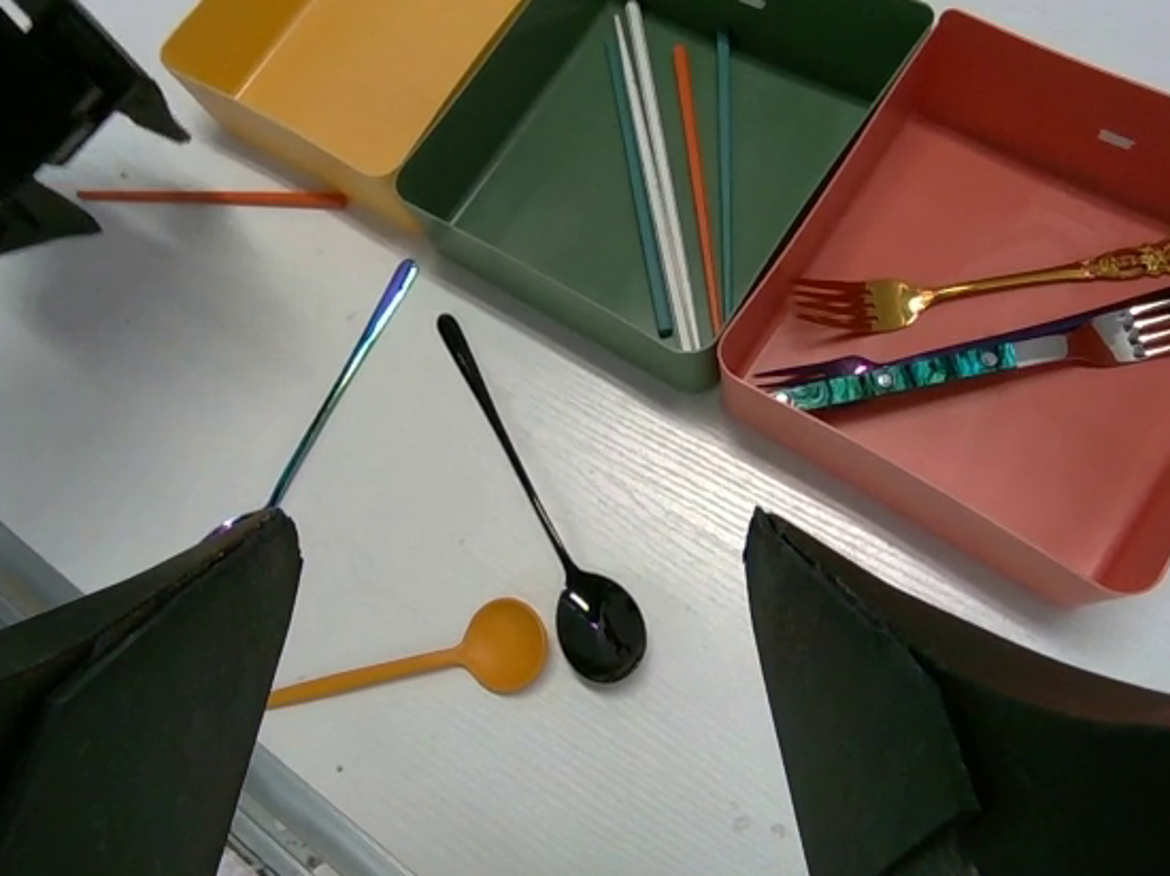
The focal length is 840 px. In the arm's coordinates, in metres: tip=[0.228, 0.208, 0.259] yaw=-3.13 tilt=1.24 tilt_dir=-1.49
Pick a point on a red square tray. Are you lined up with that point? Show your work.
Red square tray: at (1007, 158)
Going straight down, the gripper lands at: (653, 654)
Gap right in the image ~ 0.185 m
Gap up in the image ~ 0.236 m
Image right, in the arm's axes = (cos(yaw), sin(yaw)) = (cos(-3.13), sin(-3.13)) = (-1.000, -0.012)
Image up, in the arm's axes = (-sin(yaw), cos(yaw)) = (0.012, -1.000)
Move = gap right * image right + gap up * image up = 0.185 * (-1.000, -0.012) + 0.236 * (0.012, -1.000) = (-0.182, -0.238) m
New position = tip + move = (0.228, 0.208) + (-0.182, -0.238) = (0.046, -0.030) m
Length of the move = sqrt((-0.182)**2 + (-0.238)**2) = 0.300 m
Lined up (within 0.02 m)? 0.300 >= 0.02, so no
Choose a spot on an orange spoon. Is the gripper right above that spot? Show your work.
Orange spoon: at (500, 649)
Going straight down, the gripper lands at: (653, 654)
Gap right in the image ~ -0.069 m
Gap up in the image ~ 0.003 m
Image right, in the arm's axes = (cos(yaw), sin(yaw)) = (cos(-3.13), sin(-3.13)) = (-1.000, -0.012)
Image up, in the arm's axes = (-sin(yaw), cos(yaw)) = (0.012, -1.000)
Move = gap right * image right + gap up * image up = -0.069 * (-1.000, -0.012) + 0.003 * (0.012, -1.000) = (0.069, -0.002) m
New position = tip + move = (0.228, 0.208) + (0.069, -0.002) = (0.297, 0.206) m
Length of the move = sqrt(0.069**2 + (-0.002)**2) = 0.069 m
Lined up (within 0.02 m)? 0.069 >= 0.02, so no
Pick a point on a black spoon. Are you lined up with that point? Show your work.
Black spoon: at (600, 626)
Going straight down, the gripper lands at: (653, 654)
Gap right in the image ~ -0.022 m
Gap up in the image ~ 0.011 m
Image right, in the arm's axes = (cos(yaw), sin(yaw)) = (cos(-3.13), sin(-3.13)) = (-1.000, -0.012)
Image up, in the arm's axes = (-sin(yaw), cos(yaw)) = (0.012, -1.000)
Move = gap right * image right + gap up * image up = -0.022 * (-1.000, -0.012) + 0.011 * (0.012, -1.000) = (0.022, -0.011) m
New position = tip + move = (0.228, 0.208) + (0.022, -0.011) = (0.250, 0.197) m
Length of the move = sqrt(0.022**2 + (-0.011)**2) = 0.025 m
Lined up (within 0.02 m)? 0.025 >= 0.02, so no
